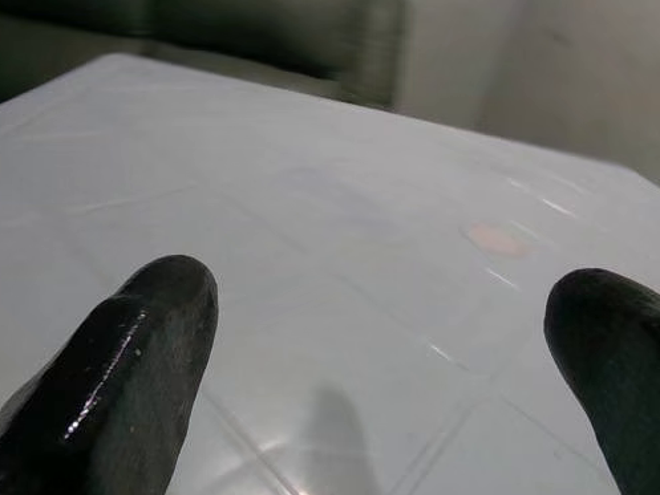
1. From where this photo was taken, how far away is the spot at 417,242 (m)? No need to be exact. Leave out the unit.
0.39
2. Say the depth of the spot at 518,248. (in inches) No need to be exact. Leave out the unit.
17
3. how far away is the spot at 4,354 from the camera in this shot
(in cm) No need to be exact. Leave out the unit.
20
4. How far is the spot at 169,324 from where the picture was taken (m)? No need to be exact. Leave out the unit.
0.08
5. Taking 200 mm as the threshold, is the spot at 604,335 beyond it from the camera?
no
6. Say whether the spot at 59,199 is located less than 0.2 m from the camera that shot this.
no
